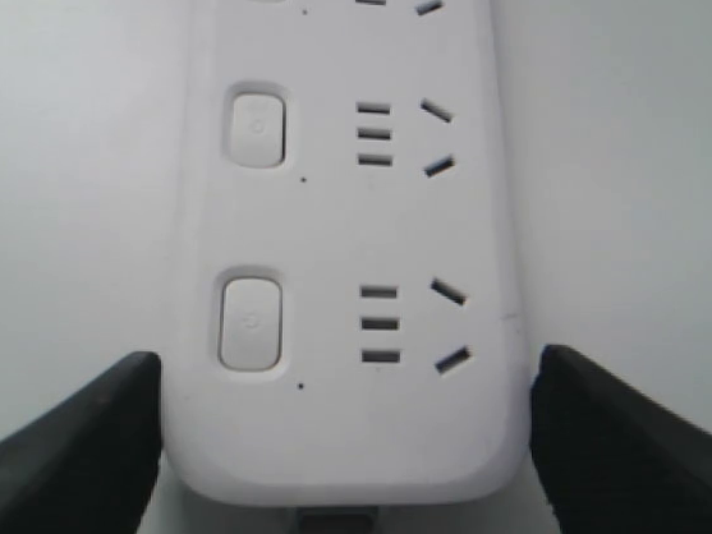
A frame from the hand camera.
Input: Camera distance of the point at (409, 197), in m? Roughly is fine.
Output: 0.13
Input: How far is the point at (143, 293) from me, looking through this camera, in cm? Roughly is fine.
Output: 15
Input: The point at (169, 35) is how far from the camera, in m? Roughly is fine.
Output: 0.17
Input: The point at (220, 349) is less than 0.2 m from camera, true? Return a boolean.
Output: True
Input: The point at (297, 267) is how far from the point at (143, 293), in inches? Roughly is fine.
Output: 2
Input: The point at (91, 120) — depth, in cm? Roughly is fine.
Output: 16
